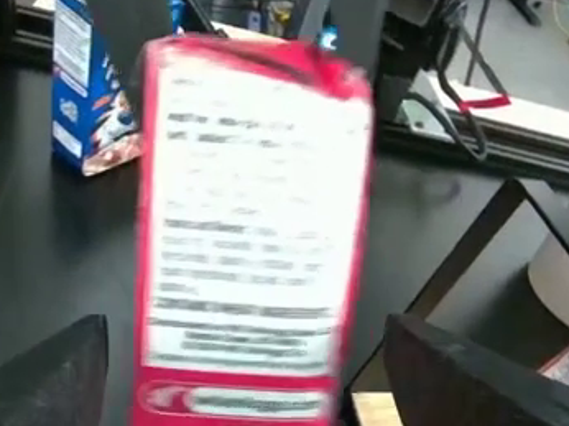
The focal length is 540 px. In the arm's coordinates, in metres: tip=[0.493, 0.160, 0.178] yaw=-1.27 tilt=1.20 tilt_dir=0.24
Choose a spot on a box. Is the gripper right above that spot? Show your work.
Box: pixel (245, 272)
Where the gripper would land: (261, 345)
Offset right in the picture ~ -0.008 m
Offset up in the picture ~ -0.002 m
Picture right, in the arm's axes = (cos(yaw), sin(yaw)) = (cos(-1.27), sin(-1.27)) = (0.296, -0.955)
Picture up, in the arm's axes = (-sin(yaw), cos(yaw)) = (0.955, 0.296)
Move = offset right * picture right + offset up * picture up = -0.008 * (0.296, -0.955) + (-0.002) * (0.955, 0.296) = (-0.004, 0.007) m
Target = tip + move = (0.493, 0.160) + (-0.004, 0.007) = (0.489, 0.167) m
Distance to move = sqrt((-0.004)**2 + 0.007**2) = 0.008 m
Lined up (within 0.02 m)? 0.008 < 0.02, so yes
